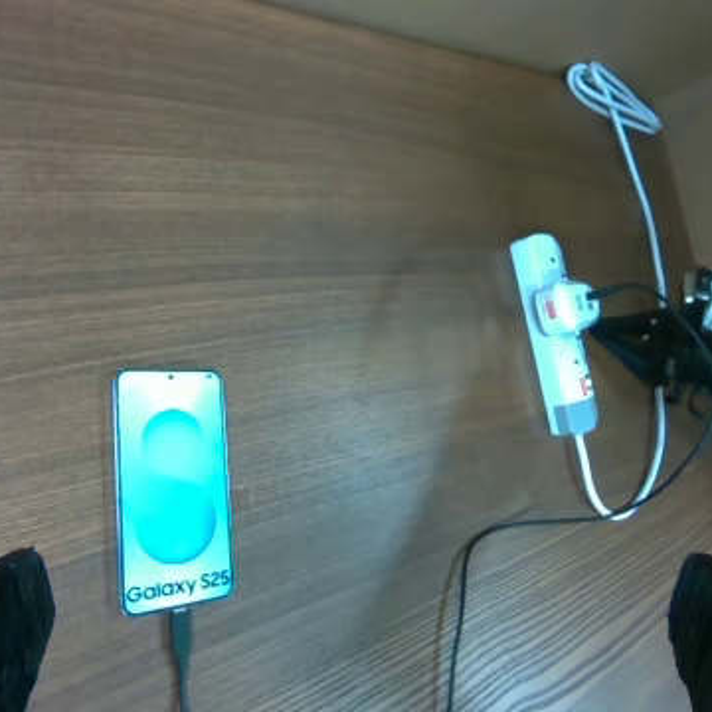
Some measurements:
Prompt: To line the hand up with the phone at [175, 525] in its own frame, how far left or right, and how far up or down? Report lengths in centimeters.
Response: Shift 11.9 centimeters left and 19.1 centimeters down.

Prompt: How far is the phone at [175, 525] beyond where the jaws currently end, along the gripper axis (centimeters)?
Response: The phone at [175, 525]: 23.5 centimeters.

